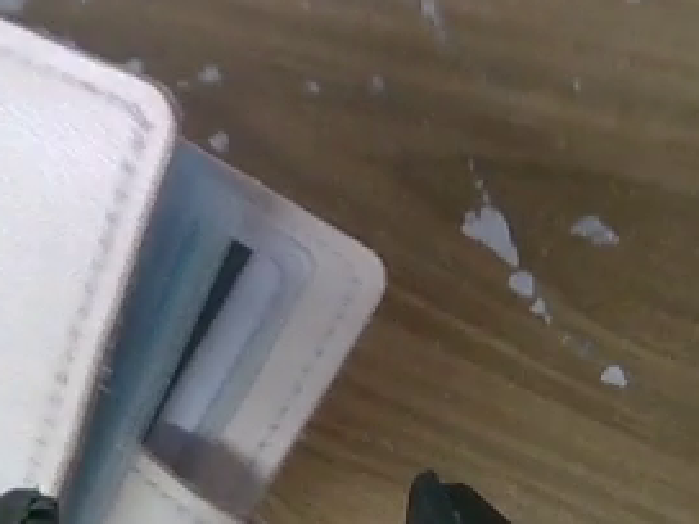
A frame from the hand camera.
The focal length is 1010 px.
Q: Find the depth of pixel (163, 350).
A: About 5 in
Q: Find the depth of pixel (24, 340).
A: About 4 in
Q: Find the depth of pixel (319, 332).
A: About 5 in
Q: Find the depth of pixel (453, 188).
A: About 8 in
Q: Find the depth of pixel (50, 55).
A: About 4 in
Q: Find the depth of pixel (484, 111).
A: About 8 in
